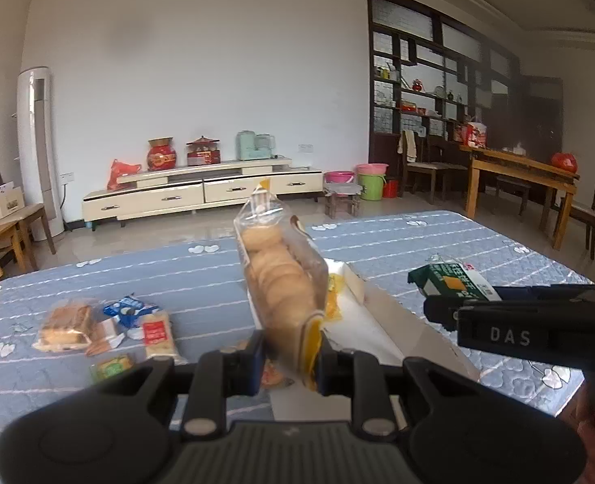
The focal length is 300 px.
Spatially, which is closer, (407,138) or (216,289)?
(216,289)

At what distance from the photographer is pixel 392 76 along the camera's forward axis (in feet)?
8.894

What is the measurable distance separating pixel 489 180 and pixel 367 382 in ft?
13.077

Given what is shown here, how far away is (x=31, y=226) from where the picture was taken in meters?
1.708

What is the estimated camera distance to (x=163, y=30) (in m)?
1.890

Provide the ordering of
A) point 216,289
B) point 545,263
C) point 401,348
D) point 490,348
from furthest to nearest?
point 545,263
point 216,289
point 401,348
point 490,348

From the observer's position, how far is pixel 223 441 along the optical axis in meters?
0.052

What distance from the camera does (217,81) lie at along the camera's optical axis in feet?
7.327

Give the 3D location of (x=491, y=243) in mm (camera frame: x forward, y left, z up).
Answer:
(613, -454, 8)

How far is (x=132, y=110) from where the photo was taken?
206.6 cm

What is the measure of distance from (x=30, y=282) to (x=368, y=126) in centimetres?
295.1

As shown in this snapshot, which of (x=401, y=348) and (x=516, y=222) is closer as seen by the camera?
(x=401, y=348)

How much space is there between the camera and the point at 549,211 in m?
2.204

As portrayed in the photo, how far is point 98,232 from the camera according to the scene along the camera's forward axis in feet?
6.866

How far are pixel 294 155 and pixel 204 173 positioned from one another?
81.6 cm

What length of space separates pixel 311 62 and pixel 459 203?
76.13 inches

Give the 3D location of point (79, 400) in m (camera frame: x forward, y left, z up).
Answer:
(0.056, 0.056, -0.039)

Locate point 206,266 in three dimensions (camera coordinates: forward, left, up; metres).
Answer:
(0.485, 0.148, -0.039)

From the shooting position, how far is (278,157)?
260.0cm

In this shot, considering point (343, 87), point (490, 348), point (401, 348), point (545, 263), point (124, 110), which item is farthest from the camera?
point (343, 87)

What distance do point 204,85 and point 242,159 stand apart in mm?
727

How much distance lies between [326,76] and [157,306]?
2724 mm

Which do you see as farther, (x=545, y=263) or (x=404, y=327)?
(x=545, y=263)
